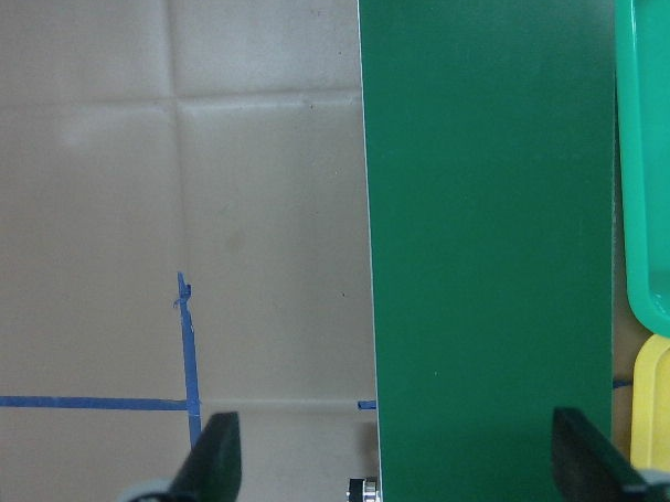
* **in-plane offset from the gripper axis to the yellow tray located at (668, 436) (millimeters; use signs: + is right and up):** 226, -115
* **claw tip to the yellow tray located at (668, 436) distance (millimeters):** 334
